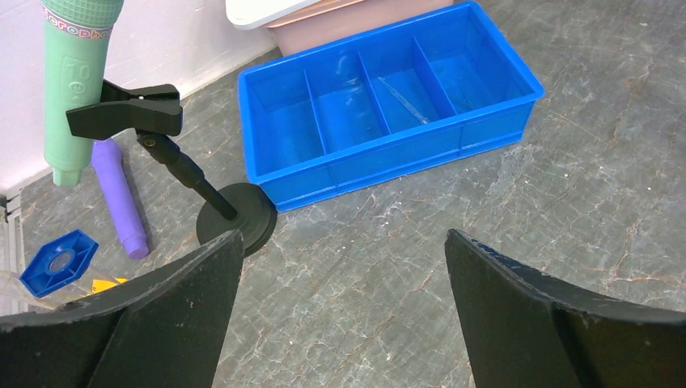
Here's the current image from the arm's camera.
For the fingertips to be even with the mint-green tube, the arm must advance 13.9cm.
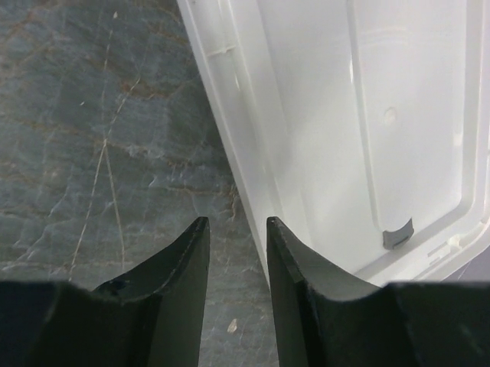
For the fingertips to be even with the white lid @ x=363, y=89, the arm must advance 8.1cm.
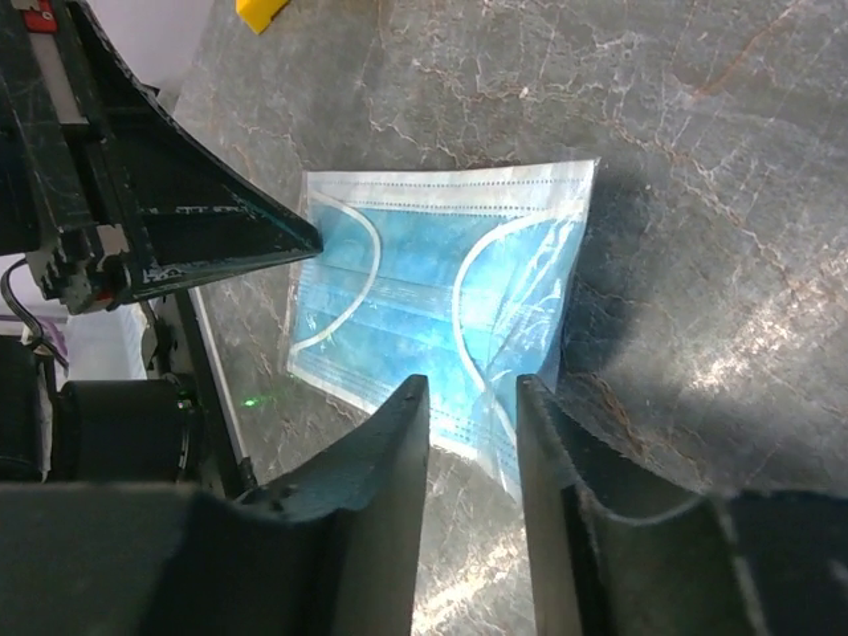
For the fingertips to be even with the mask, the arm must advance 5.8cm.
